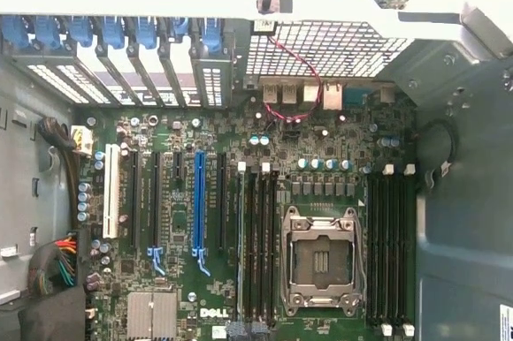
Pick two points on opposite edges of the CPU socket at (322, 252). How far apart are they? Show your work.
Actual size ≈ 8.4 cm
Edge pixels: (322, 217), (322, 306)
Size in pixels = 306 − 217 = 89 px
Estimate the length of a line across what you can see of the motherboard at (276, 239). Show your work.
Actual size ≈ 30.6 cm
Edge pixels: (93, 241), (414, 239)
Size in pixels = √((414 − 93)² + (241 − 239)²) = 321 px
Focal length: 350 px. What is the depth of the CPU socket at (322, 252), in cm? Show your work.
Distance = focal length × actual size / size in pixels = 350 × 8.4 / 89 = 33.0 cm
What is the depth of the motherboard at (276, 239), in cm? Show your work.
Distance = focal length × actual size / size in pixels = 350 × 30.6 / 321 = 33.4 cm
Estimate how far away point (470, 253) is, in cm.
26.4
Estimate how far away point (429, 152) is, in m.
0.317
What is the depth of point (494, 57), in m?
0.205
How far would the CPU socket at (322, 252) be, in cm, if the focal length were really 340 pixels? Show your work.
Distance = focal length × actual size / size in pixels = 340 × 8.4 / 89 = 32.1 cm
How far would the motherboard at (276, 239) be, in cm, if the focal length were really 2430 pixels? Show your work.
Distance = focal length × actual size / size in pixels = 2430 × 30.6 / 321 = 231.6 cm
